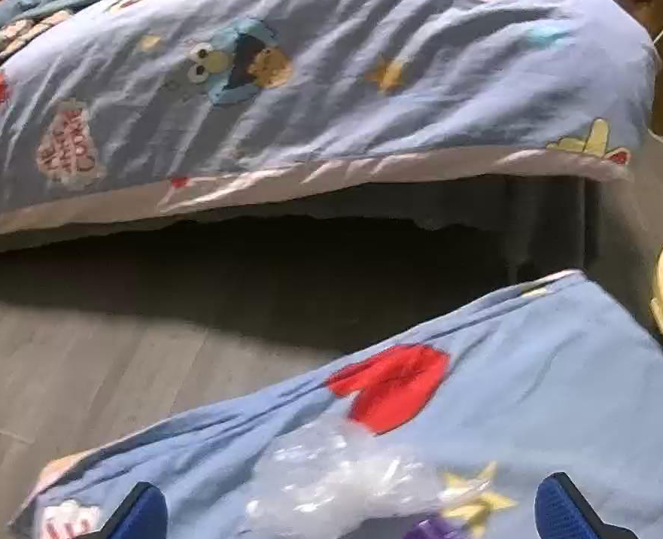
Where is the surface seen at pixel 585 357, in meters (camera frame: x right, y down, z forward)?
(0.197, 0.062, 0.318)

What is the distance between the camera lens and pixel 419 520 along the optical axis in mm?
248

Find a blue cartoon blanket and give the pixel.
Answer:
[564, 400]

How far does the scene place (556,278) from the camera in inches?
15.52

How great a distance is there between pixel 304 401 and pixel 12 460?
607 mm

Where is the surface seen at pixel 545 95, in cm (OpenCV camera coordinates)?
(19.7, -17.4, 38.7)

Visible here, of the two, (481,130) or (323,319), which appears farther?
(323,319)

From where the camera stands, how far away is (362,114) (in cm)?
51.5

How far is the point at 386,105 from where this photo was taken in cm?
49.9

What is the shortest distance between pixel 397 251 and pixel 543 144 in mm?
435

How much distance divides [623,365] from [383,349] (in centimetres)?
19.3

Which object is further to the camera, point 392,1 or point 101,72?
point 101,72

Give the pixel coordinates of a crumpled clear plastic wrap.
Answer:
(330, 494)

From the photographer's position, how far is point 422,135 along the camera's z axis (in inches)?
18.48

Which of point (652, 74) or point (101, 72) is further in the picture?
point (101, 72)

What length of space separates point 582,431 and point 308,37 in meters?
0.51

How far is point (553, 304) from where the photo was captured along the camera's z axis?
0.36 meters

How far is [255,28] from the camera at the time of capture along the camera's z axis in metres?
0.53

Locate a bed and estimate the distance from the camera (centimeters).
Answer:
[263, 77], 55.1 centimeters

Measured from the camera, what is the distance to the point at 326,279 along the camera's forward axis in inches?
30.70
